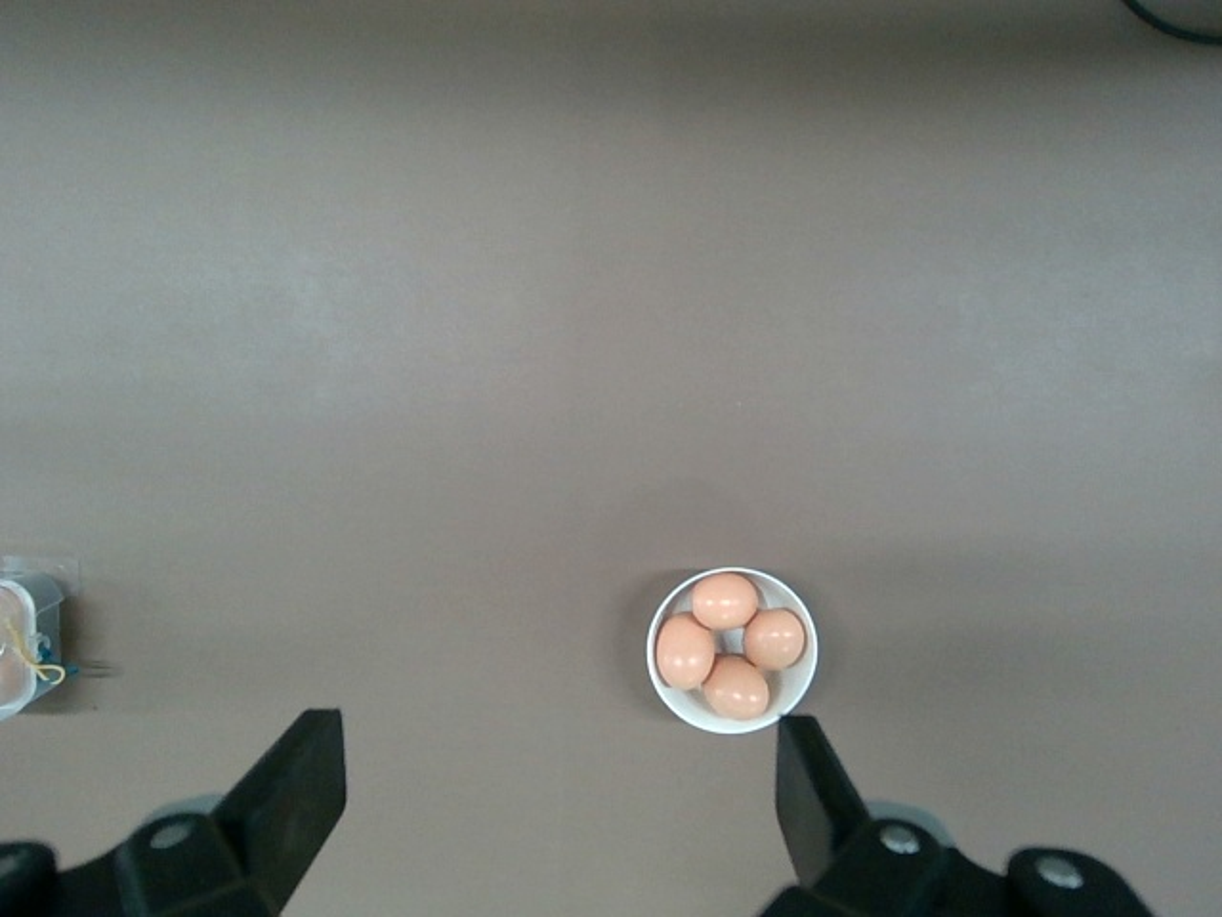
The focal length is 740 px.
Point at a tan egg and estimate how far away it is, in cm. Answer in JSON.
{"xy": [736, 688], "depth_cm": 50.8}
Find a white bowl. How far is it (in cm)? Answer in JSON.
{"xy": [787, 686], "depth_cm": 52.5}
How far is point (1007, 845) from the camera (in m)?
0.57
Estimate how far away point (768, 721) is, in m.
0.52
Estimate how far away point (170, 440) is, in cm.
55.5
